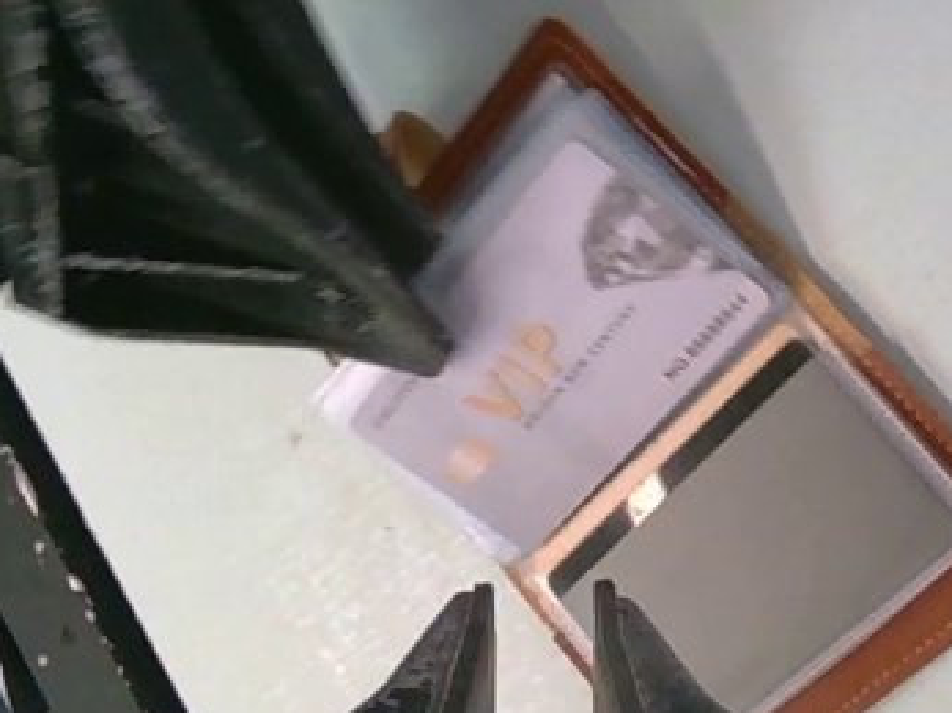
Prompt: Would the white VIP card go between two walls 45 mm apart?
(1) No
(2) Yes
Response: 1

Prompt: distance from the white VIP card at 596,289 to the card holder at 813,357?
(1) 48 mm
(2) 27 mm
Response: 1

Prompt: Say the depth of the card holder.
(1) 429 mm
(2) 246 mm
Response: 2

